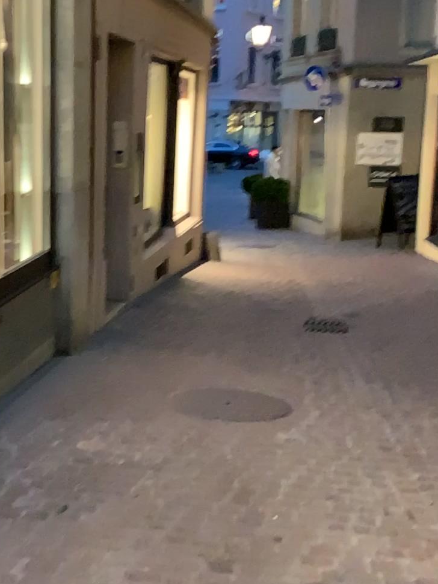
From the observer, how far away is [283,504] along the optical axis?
3772 mm

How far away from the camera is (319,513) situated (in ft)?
12.2

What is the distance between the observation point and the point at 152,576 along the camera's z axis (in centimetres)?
306

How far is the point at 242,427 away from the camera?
15.5ft

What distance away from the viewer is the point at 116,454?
4.24 metres
